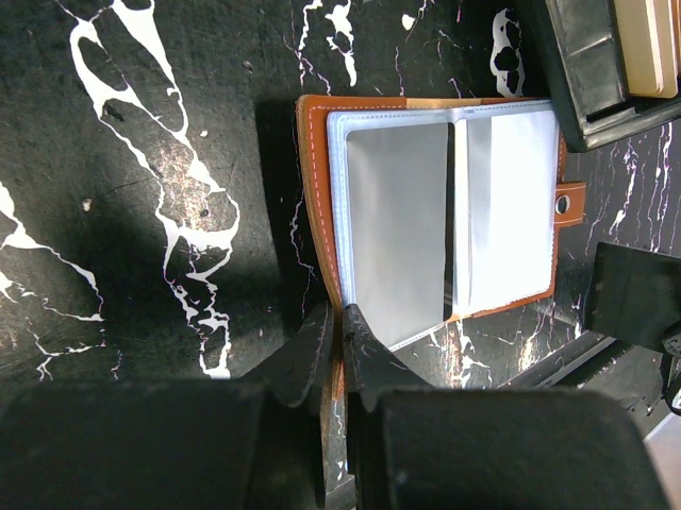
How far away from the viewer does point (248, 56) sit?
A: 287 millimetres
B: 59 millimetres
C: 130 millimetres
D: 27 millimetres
C: 130 millimetres
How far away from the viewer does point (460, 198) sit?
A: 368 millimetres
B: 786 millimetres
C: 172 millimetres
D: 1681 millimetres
C: 172 millimetres
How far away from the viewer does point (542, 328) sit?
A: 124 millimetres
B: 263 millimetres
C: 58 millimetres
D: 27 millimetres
B: 263 millimetres
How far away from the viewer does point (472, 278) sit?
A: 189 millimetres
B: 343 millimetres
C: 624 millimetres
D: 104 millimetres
A: 189 millimetres
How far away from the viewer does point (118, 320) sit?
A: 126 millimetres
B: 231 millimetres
A: 126 millimetres
